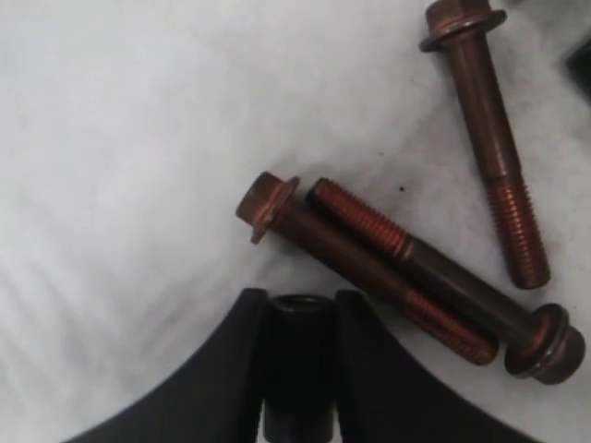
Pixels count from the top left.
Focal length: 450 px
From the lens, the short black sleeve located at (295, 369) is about 103 mm away.
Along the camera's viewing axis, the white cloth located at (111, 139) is 125 mm out.
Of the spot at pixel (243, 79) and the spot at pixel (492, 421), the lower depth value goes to the spot at pixel (492, 421).
